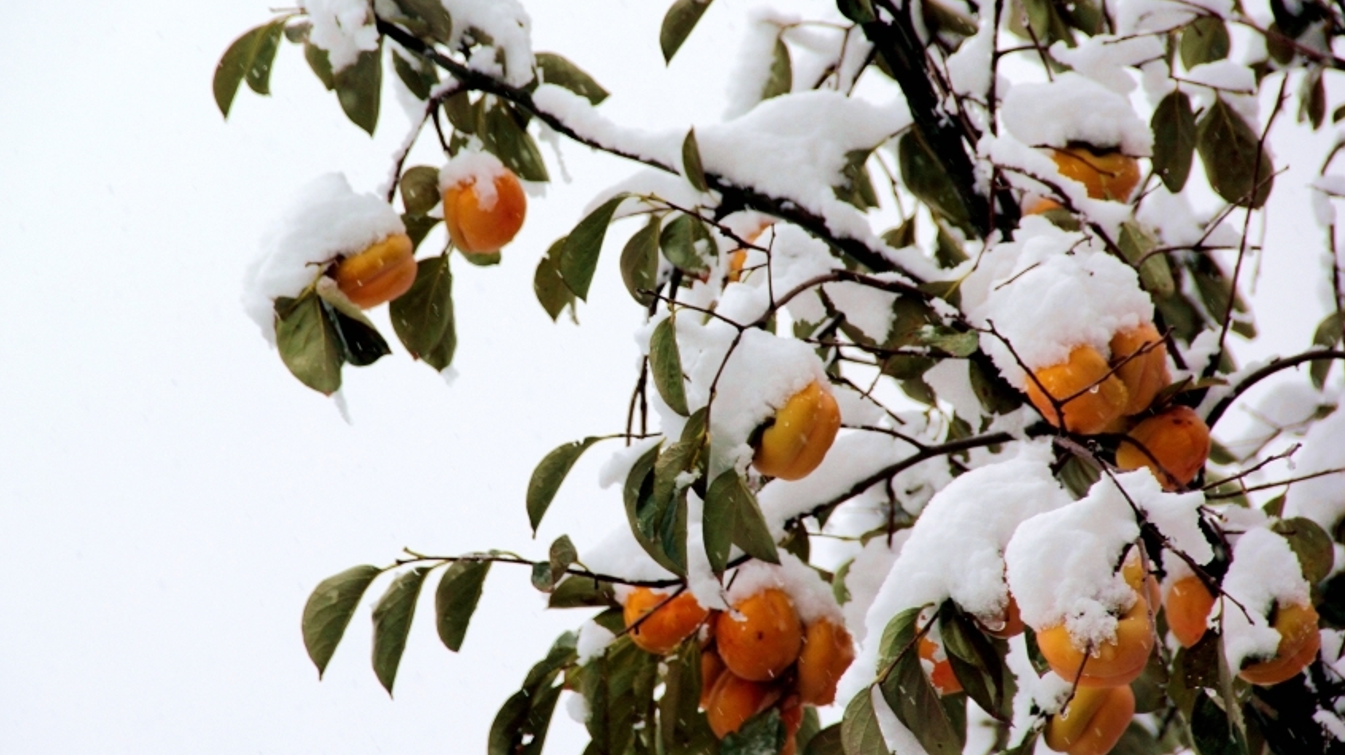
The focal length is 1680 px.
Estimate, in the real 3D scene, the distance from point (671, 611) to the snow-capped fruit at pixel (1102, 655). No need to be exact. 0.3 meters
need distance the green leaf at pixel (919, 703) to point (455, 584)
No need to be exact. 0.4 meters
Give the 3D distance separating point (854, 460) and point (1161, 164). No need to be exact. 0.4 meters
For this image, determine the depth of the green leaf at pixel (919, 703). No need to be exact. 1.0 meters
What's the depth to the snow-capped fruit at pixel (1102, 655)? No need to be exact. 1.0 meters
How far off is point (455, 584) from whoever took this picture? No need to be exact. 1.2 meters
